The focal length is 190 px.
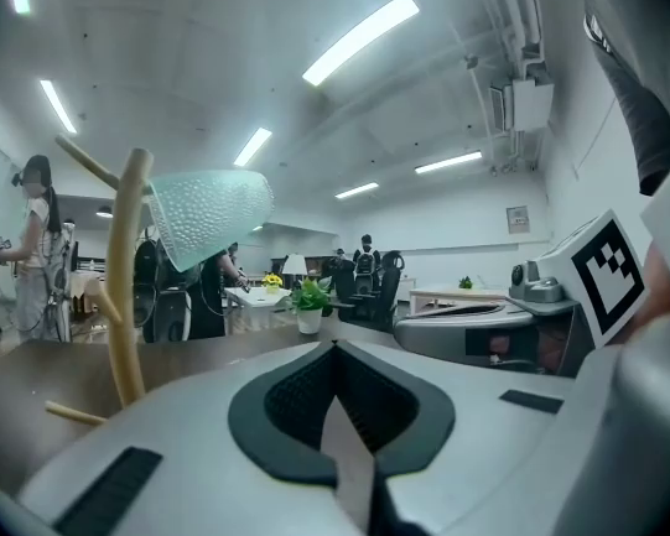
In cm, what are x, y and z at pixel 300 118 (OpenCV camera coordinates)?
(-58.1, -255.2, 259.2)

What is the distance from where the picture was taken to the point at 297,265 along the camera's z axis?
5.147 ft

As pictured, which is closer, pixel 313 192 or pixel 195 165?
pixel 195 165

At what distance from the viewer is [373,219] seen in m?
5.349

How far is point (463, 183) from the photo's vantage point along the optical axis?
12.058ft

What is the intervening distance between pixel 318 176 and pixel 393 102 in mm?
2642

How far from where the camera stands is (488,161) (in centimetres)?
297.7

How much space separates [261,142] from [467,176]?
4435mm

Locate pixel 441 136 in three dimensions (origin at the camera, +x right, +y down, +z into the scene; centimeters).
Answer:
(201.3, -239.9, 273.8)

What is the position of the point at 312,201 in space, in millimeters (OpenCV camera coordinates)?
(-661, -1996, 5325)

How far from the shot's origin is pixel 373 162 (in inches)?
151.15

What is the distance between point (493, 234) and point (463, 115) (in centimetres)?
253.1

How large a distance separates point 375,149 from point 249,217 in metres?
4.104

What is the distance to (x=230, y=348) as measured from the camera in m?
0.521

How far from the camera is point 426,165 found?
9.599 ft

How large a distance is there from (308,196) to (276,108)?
2.909 m

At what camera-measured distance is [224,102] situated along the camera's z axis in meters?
2.039

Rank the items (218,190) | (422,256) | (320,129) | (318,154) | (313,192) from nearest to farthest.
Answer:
(218,190) → (320,129) → (318,154) → (422,256) → (313,192)

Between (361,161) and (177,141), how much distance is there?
396.9cm

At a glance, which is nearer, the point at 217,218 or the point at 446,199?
the point at 217,218

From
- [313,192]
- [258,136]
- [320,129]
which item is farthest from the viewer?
[313,192]

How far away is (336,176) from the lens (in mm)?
4449

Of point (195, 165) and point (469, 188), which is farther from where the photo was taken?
point (469, 188)
